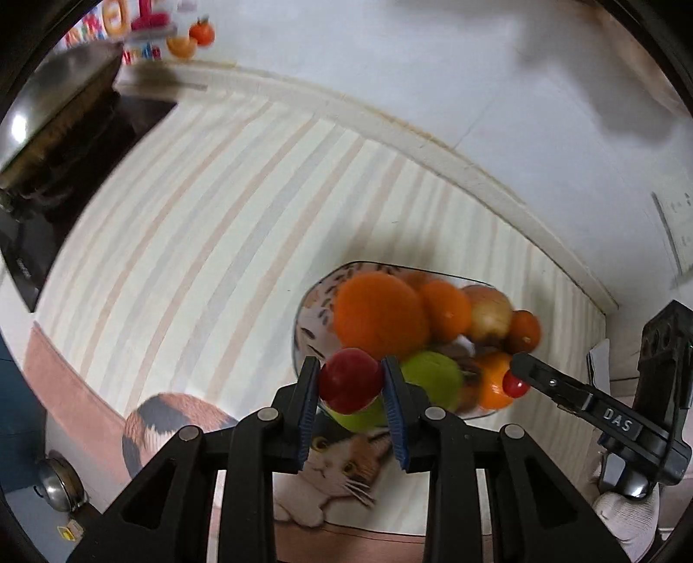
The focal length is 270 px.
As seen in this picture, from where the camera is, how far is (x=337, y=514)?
0.207m

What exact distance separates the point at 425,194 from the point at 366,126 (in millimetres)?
133

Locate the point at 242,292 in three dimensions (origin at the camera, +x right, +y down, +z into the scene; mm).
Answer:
(-104, -1, 249)

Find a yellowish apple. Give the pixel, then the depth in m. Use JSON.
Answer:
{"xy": [489, 313], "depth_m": 0.238}

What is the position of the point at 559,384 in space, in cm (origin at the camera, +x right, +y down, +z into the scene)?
(14.0, 6.0, 12.6)

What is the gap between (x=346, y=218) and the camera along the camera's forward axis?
29.9 cm

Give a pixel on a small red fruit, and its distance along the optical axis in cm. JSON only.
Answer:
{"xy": [350, 380], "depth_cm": 11.0}

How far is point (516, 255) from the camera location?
0.359 metres

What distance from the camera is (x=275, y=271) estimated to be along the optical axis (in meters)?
0.263

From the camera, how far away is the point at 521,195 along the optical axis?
0.330 m

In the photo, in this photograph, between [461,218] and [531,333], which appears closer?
[531,333]

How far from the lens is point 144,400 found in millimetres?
193

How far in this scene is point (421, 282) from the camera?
260 millimetres

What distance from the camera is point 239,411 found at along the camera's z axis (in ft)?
0.714

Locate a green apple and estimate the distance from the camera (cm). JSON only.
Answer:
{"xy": [433, 376], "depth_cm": 16.9}

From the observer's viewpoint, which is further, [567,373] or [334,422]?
[567,373]

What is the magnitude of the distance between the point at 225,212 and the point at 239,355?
0.157 meters

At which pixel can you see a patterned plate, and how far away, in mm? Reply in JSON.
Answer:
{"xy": [309, 320], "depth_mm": 236}

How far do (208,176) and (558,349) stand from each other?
1.921 ft

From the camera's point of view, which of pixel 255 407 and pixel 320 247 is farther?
pixel 320 247

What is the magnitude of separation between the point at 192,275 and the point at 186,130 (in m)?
0.237

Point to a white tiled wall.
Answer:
(390, 65)
